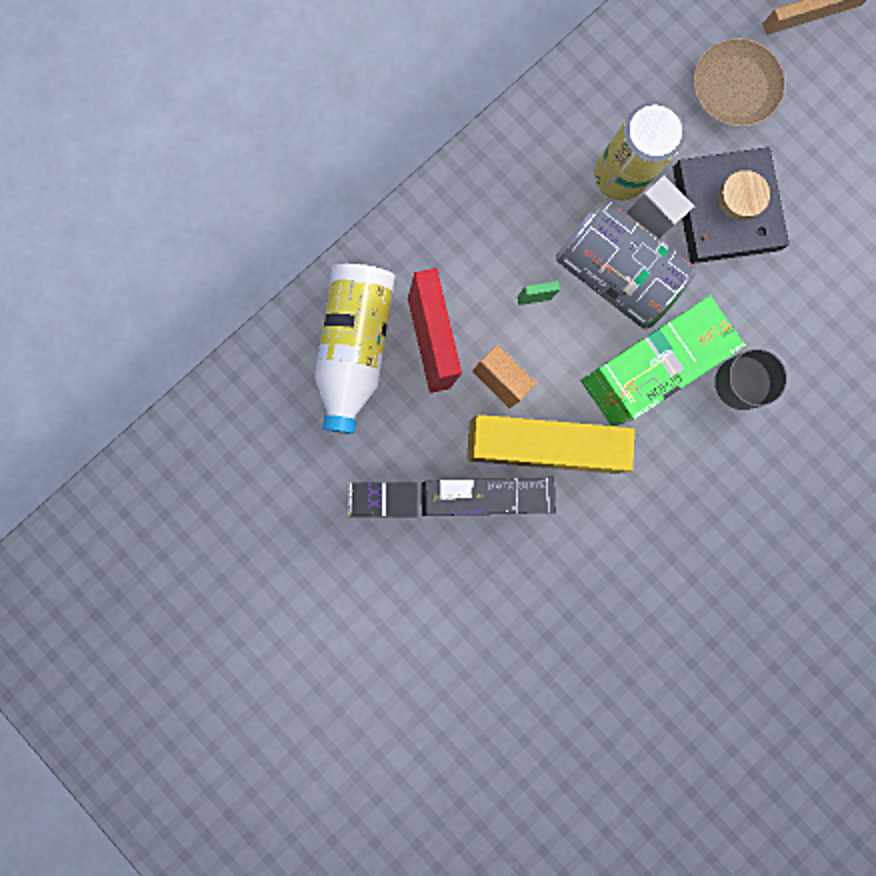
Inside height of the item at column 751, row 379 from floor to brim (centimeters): 4.1
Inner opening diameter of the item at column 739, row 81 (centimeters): 8.6
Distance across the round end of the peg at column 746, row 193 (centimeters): 4.4
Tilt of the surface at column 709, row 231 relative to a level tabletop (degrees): 2
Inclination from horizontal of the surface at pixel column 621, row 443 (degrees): 0
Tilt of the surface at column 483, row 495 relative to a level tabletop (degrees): 0
